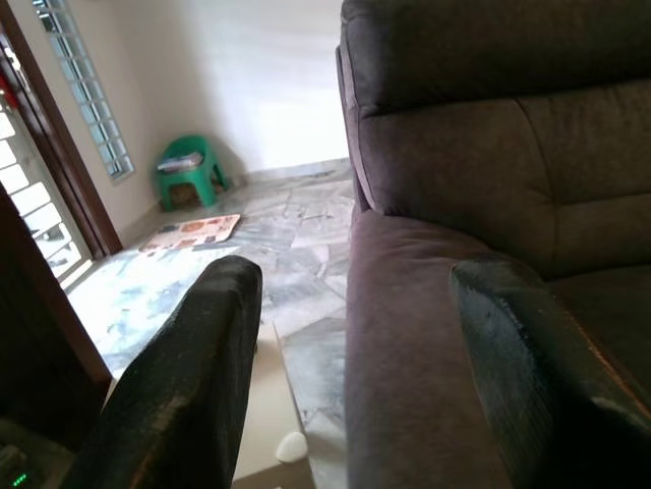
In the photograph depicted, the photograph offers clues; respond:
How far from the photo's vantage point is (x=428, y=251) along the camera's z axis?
617 mm

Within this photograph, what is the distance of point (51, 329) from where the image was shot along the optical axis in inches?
31.15

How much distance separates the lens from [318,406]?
107.9 centimetres

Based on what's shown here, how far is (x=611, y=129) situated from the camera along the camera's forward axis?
0.683 m

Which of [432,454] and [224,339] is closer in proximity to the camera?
[224,339]

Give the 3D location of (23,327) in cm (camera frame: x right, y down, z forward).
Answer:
(-61.4, 17.9, 83.5)

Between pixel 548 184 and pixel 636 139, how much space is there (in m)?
0.163

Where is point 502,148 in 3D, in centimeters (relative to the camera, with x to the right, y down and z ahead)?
(29.4, -15.2, 68.3)

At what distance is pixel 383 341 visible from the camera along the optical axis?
1.443 feet

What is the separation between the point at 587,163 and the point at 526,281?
0.739 meters

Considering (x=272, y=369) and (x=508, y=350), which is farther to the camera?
(x=272, y=369)

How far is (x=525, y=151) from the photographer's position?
683mm

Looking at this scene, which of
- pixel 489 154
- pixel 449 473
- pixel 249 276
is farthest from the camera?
pixel 489 154

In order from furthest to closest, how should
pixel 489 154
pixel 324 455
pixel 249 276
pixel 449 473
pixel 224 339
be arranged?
pixel 324 455
pixel 489 154
pixel 449 473
pixel 249 276
pixel 224 339

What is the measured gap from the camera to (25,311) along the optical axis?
0.799 metres

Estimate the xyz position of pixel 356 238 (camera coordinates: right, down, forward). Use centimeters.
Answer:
(5.4, -0.2, 74.3)

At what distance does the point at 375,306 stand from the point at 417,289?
0.056 meters

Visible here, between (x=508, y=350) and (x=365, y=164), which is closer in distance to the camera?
(x=508, y=350)

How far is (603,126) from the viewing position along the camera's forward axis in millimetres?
683

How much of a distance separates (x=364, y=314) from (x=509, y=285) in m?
0.439

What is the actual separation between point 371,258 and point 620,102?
49.8 centimetres

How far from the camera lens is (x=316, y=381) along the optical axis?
3.813ft

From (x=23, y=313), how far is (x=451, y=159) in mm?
857
